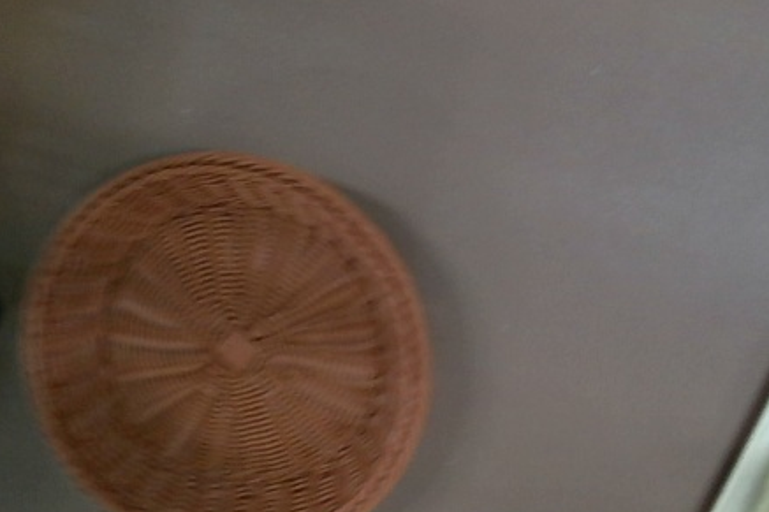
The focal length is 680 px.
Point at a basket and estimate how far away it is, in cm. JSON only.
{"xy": [226, 345], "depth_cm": 51.0}
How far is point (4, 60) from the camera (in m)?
0.507
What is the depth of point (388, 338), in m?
0.491
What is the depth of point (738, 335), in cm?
49.6
